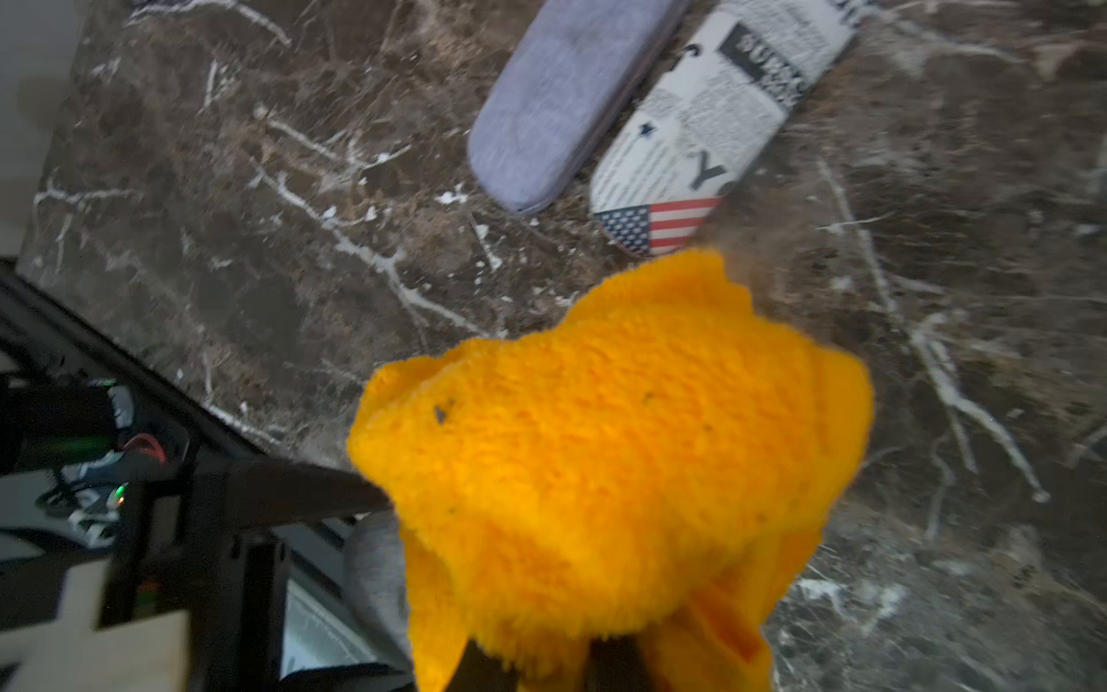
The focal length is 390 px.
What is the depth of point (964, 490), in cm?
17.8
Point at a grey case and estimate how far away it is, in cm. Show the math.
Pixel: (590, 46)
Edge pixels: (516, 49), (615, 116)
Apparent span = √((615 − 516)² + (116 − 49)²) = 120 px
Real span ≈ 6.4 cm
Distance = focal length × real span / apparent span = 390 × 6.4 / 120 = 20.8 cm
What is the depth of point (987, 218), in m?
0.180
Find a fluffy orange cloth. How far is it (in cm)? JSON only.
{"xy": [613, 467], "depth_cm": 6.3}
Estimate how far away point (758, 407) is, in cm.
6.6
